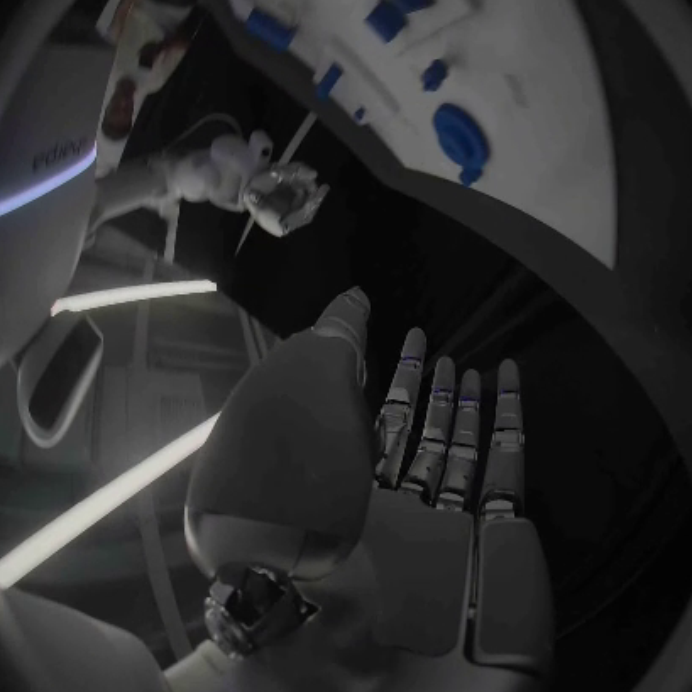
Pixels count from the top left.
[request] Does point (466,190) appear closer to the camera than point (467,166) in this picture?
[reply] No.
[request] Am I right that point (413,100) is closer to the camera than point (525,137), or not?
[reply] No.
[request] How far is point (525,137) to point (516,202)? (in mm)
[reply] 90 millimeters.
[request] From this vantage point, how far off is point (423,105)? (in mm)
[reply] 185 millimeters.
